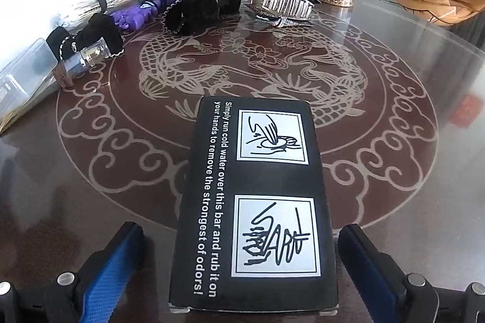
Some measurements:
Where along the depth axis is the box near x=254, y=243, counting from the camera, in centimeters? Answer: 8.3 centimeters
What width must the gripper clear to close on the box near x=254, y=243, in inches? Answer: 2.2 inches
